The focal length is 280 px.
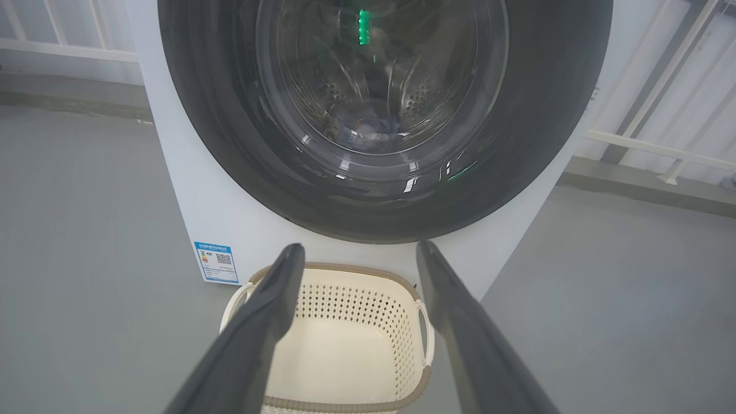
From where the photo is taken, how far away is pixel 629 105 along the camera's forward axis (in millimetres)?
1194

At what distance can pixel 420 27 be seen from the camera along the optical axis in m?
0.329

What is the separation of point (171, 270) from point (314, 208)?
1.361ft

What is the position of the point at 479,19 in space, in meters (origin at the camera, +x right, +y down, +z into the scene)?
(0.125, -0.205, 0.308)

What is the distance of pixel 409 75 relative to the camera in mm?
364

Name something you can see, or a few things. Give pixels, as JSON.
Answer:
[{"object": "washing machine door", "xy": [380, 115]}]

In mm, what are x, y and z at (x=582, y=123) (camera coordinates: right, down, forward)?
(281, -102, 360)

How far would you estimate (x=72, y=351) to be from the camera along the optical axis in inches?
16.90

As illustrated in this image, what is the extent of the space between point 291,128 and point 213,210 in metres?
0.197

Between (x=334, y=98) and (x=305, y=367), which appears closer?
(x=334, y=98)

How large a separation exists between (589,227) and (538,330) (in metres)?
0.622

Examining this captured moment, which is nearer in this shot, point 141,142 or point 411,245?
point 411,245

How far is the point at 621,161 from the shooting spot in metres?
1.404

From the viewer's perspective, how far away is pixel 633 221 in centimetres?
110.1

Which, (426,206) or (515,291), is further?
(515,291)

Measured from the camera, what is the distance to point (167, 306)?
0.526 m

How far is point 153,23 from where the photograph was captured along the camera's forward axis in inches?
11.59

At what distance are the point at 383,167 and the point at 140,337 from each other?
52.1 centimetres
